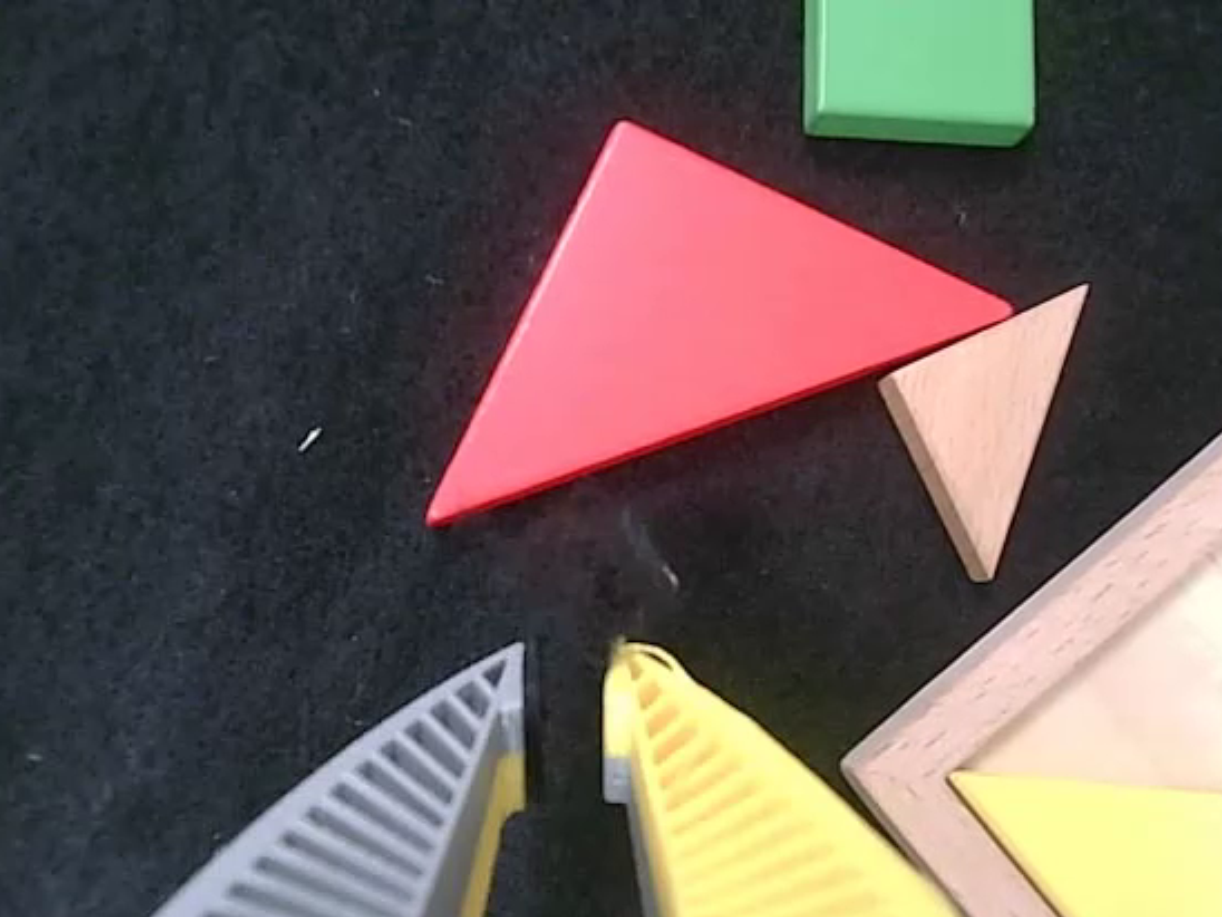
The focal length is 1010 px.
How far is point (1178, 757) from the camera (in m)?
0.155
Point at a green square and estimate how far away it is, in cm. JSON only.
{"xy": [919, 70], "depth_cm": 15.7}
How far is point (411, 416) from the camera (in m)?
0.154
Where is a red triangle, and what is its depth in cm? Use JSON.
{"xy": [681, 335], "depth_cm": 14.8}
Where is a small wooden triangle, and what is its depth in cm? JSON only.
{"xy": [991, 425], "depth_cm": 15.1}
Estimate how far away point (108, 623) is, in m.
0.149
